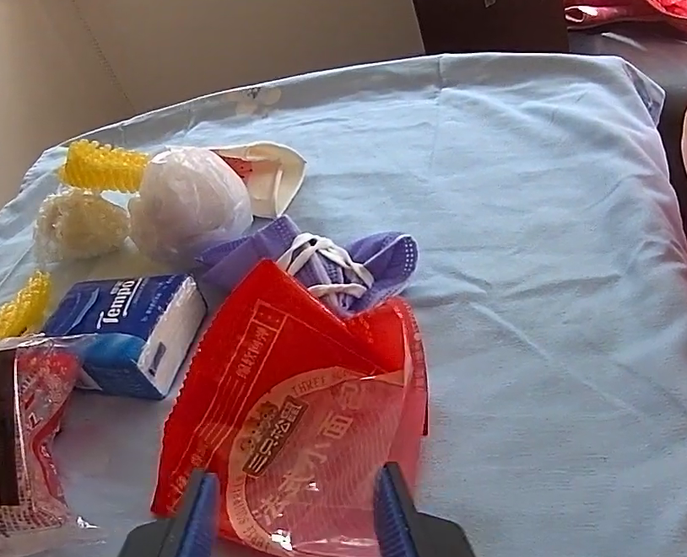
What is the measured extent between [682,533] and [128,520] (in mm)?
175

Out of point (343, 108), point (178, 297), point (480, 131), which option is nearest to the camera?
point (178, 297)

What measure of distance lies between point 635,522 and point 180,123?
42.8 centimetres

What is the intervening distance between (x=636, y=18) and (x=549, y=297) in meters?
0.783

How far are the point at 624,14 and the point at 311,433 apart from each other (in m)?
0.865

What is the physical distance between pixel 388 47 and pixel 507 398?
4.294ft

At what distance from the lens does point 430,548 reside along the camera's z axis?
84mm

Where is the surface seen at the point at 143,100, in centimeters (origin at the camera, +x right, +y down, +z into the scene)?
(-59.8, -56.5, 145.5)

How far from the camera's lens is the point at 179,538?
0.084 m

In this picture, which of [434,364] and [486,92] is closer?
[434,364]

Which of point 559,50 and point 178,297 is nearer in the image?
point 178,297

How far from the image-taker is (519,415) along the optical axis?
0.153 metres

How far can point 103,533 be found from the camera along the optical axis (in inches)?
6.07

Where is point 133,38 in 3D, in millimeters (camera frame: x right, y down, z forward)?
(-579, -715, 1303)

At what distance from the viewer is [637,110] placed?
0.876 feet

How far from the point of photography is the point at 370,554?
11.9cm

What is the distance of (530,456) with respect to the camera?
141mm

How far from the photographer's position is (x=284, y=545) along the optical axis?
12.7 cm

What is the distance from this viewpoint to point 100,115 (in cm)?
134.6

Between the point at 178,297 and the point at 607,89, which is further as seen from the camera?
the point at 607,89

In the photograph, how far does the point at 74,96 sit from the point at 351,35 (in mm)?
765

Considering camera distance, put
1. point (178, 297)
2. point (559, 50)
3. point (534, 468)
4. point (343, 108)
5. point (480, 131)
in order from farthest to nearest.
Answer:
point (559, 50) > point (343, 108) > point (480, 131) > point (178, 297) > point (534, 468)

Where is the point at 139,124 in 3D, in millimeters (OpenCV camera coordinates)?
(-184, -148, 442)
